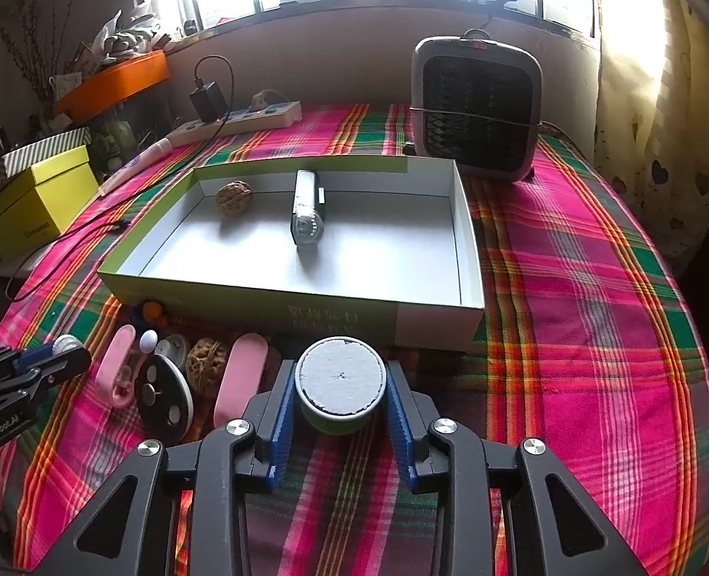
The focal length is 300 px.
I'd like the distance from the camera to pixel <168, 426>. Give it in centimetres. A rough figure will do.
11 centimetres.
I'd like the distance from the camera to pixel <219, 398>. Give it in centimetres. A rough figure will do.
11 centimetres.
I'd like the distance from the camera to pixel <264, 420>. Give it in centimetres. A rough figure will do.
8 centimetres.
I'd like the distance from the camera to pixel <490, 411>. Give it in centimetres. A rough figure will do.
12 centimetres.
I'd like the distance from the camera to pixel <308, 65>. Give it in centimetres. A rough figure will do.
46 centimetres.
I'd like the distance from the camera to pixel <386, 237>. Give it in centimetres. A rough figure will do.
21 centimetres.
